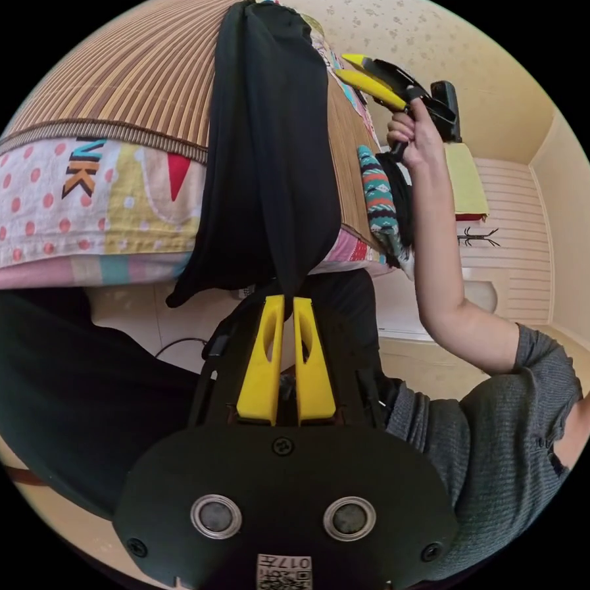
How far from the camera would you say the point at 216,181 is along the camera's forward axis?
14.9 cm

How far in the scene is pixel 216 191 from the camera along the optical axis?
0.503 ft

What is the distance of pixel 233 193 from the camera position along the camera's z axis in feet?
0.544

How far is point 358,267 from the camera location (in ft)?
2.276

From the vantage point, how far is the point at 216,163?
141 millimetres

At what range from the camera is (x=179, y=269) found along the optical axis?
0.695 feet

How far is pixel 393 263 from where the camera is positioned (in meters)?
1.086

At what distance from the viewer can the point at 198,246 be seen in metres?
0.183
